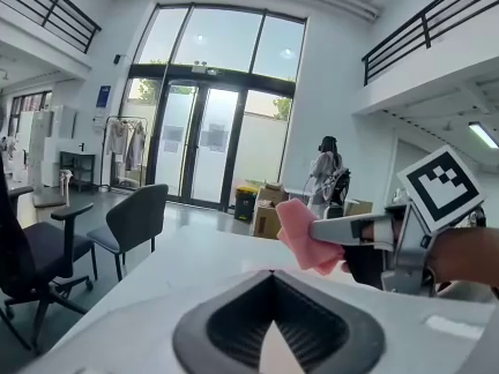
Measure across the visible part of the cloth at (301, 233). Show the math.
Actual size ≈ 11.1 cm
Endpoints: (277, 206), (332, 270)
Apparent size = √((332 − 277)² + (270 − 206)²) = 84 px
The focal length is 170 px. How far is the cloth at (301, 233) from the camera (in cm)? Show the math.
Distance = focal length × actual size / apparent size = 170 × 11.1 / 84 = 22.5 cm
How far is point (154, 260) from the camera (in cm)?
37.4
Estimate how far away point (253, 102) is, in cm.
305.1
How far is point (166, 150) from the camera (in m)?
2.954
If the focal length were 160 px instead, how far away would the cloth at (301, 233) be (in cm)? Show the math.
Distance = focal length × actual size / apparent size = 160 × 11.1 / 84 = 21.1 cm
